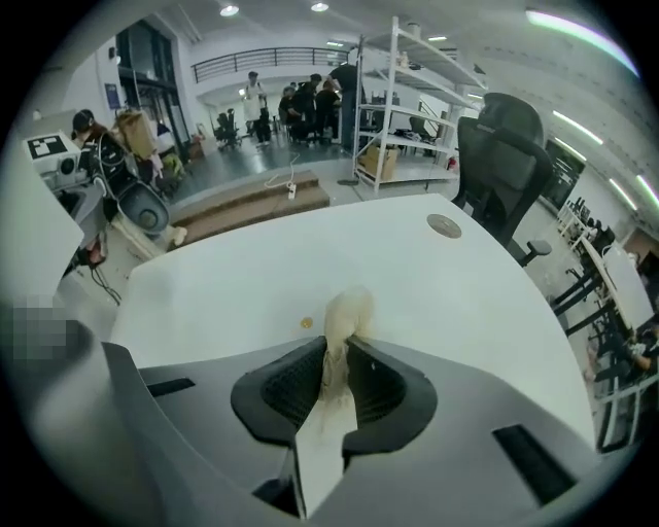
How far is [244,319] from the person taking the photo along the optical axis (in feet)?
0.403

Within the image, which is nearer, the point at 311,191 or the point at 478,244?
the point at 478,244

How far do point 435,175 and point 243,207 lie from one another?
9.128 feet

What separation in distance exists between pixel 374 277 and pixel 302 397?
0.117 metres

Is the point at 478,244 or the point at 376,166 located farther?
the point at 376,166

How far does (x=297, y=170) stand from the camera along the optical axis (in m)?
1.976

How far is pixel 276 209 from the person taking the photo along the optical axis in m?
1.421

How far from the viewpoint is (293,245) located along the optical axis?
0.179 m

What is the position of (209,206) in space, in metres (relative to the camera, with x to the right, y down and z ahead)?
(-1.369, -0.614, 1.350)

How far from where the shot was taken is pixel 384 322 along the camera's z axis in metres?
0.124

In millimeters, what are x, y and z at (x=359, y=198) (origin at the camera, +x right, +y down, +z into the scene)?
(284, -805, 1829)

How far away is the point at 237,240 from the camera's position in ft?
0.607

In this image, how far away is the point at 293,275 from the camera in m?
0.153

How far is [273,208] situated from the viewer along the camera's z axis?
4.691ft

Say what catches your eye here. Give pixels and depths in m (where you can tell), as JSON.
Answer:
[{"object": "crumpled cream tissue", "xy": [345, 314], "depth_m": 0.109}, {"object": "black office chair", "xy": [505, 155]}, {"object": "white table", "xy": [412, 279], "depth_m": 0.150}, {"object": "white shelf rack", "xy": [402, 94]}]

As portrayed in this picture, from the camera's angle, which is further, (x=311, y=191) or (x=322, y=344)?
(x=311, y=191)

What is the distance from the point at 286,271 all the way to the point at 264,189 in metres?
1.692

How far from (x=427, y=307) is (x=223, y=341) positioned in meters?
0.185
